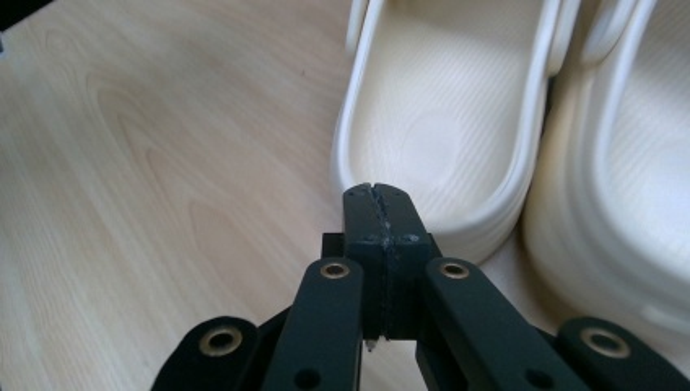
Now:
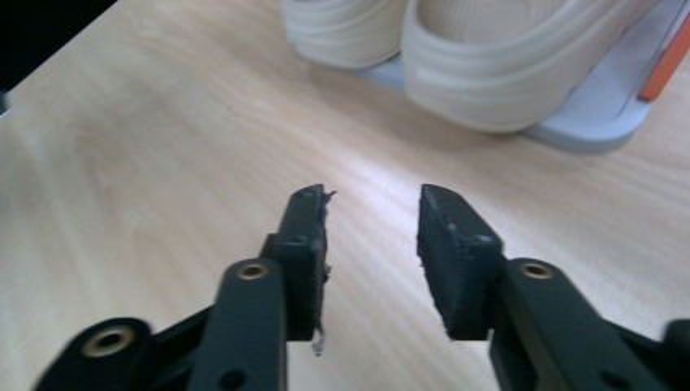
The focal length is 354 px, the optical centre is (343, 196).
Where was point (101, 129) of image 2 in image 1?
[134, 84]
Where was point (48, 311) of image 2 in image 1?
[74, 294]
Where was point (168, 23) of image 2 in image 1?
out of view
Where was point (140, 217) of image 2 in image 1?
[196, 187]
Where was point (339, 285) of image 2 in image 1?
hidden
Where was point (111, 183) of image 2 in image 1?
[152, 146]
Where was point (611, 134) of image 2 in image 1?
out of view
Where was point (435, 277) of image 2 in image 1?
on the gripper
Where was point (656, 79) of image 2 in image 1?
out of view
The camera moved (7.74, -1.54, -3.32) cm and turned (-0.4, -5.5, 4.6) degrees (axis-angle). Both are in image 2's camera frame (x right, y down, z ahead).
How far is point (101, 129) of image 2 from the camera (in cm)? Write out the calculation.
Same point in image 1: (134, 84)
Lens distortion: small
Without the rotation = (134, 84) rotated by (0.4, 5.5, -4.6) degrees = (169, 102)
Shift in x = 169 - 101 = 68 px
Pixels from centre = 169 - 343 = -174 px
Depth = (focal length * move right - pixels from centre * move ahead) / shift = (354 * 7.74 - (-174) * (-3.32)) / 68 = (2739.96 - 577.68) / 68 = 2162.28 / 68 = 31.8 cm
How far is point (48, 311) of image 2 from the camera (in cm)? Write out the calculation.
Same point in image 1: (74, 294)
Lens distortion: small
Without the rotation = (74, 294) rotated by (0.4, 5.5, -4.6) degrees = (132, 304)
Shift in x = 132 - 48 = 84 px
Pixels from centre = 132 - 343 = -211 px
Depth = (focal length * move right - pixels from centre * move ahead) / shift = (354 * 7.74 - (-211) * (-3.32)) / 84 = (2739.96 - 700.52) / 84 = 2039.44 / 84 = 24.3 cm
